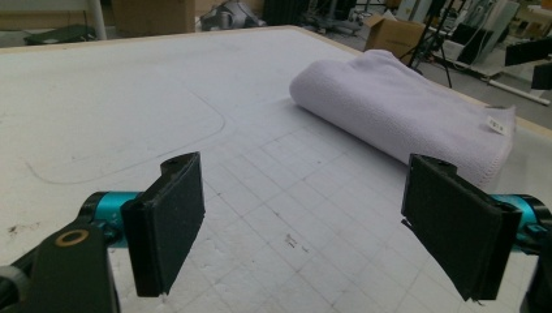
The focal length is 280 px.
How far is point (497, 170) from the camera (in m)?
0.203
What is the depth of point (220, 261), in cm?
15.1
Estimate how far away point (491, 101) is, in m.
2.338
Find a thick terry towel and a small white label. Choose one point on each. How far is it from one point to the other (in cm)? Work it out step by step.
Thick terry towel: pixel (366, 94), depth ≈ 25.4 cm
Small white label: pixel (494, 123), depth ≈ 25.4 cm
Gap across the image ≈ 11.9 cm
Depth gap = 25.4 − 25.4 = 0.0 cm
Distance = √(gap across the image² + depth gap²) = √(11.9² + 0.0²) = 11.9 cm
